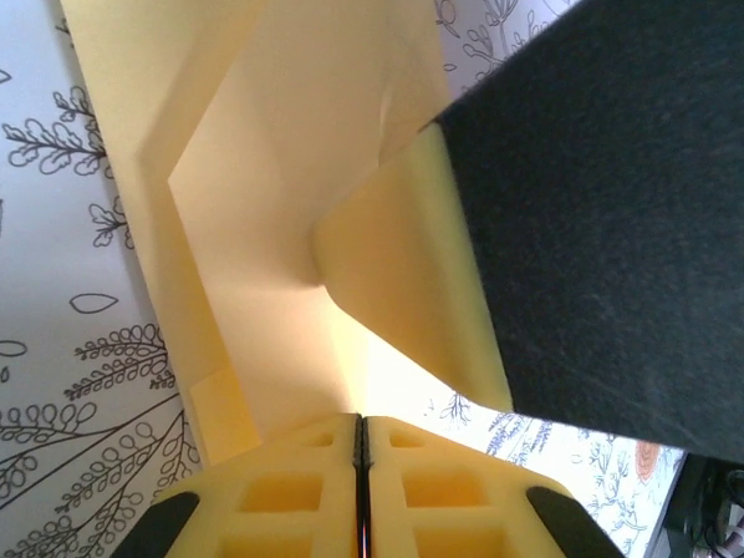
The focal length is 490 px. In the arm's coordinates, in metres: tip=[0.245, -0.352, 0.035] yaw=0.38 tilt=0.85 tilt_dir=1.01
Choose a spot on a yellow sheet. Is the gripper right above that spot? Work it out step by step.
Yellow sheet: pixel (266, 77)
Going straight down, the gripper lands at: (301, 414)
Gap right in the picture ≈ -0.011 m
Gap up in the picture ≈ 0.071 m
Picture right, in the arm's axes = (cos(yaw), sin(yaw)) = (cos(0.38), sin(0.38)) = (0.929, 0.371)
Picture up, in the arm's axes = (-sin(yaw), cos(yaw)) = (-0.371, 0.929)
Move = gap right × picture right + gap up × picture up = -0.011 × (0.929, 0.371) + 0.071 × (-0.371, 0.929) = (-0.037, 0.062) m
New position = tip + move = (0.245, -0.352) + (-0.037, 0.062) = (0.208, -0.290) m
Length of the move = √((-0.037)² + 0.062²) = 0.072 m
Lined up (within 0.02 m)? 0.072 ≥ 0.02, so no
